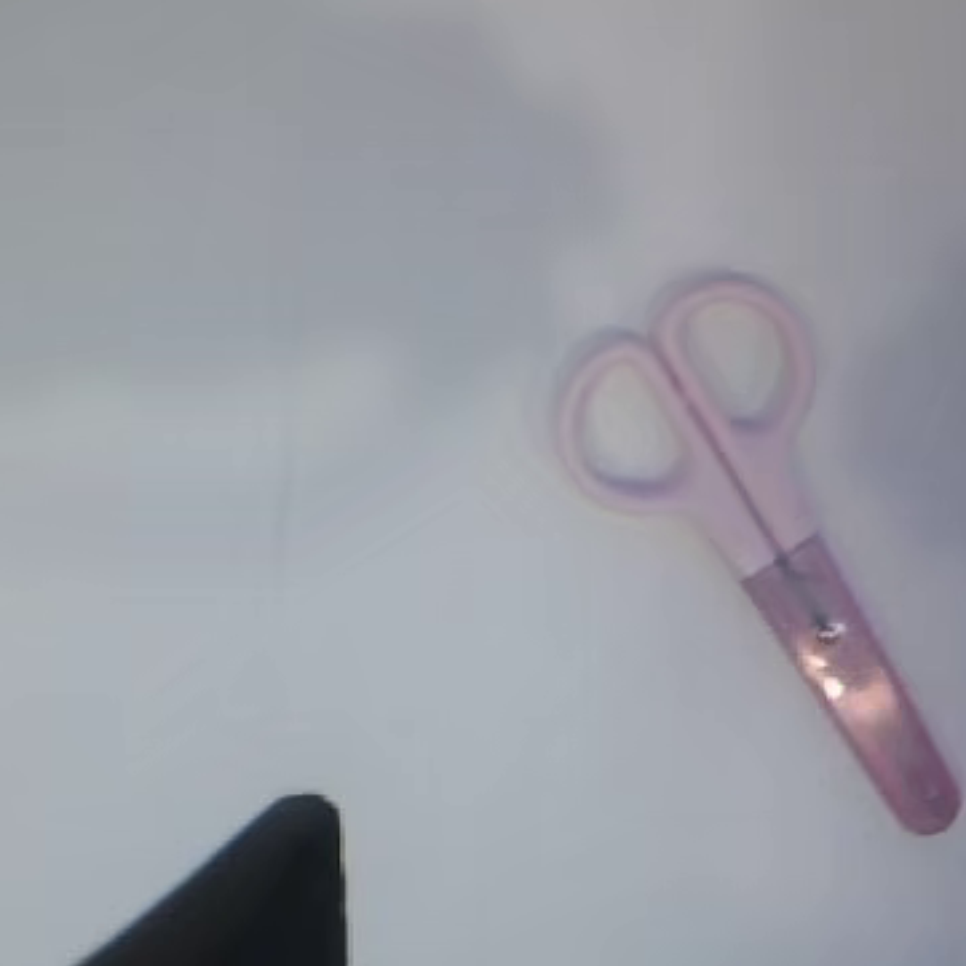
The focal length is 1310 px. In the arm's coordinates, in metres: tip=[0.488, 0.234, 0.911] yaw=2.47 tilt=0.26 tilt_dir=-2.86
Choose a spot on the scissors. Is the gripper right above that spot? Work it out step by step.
Scissors: at (731, 480)
Where the gripper would land: (550, 588)
Gap right in the picture ≈ 0.036 m
Gap up in the picture ≈ 0.021 m
Picture right, in the arm's axes = (cos(yaw), sin(yaw)) = (cos(2.47), sin(2.47)) = (-0.783, 0.622)
Picture up, in the arm's axes = (-sin(yaw), cos(yaw)) = (-0.622, -0.783)
Move = gap right × picture right + gap up × picture up = 0.036 × (-0.783, 0.622) + 0.021 × (-0.622, -0.783) = (-0.041, 0.006) m
Target = tip + move = (0.488, 0.234) + (-0.041, 0.006) = (0.447, 0.240) m
Length of the move = √((-0.041)² + 0.006²) = 0.041 m
Lined up (within 0.02 m)? 0.041 ≥ 0.02, so no
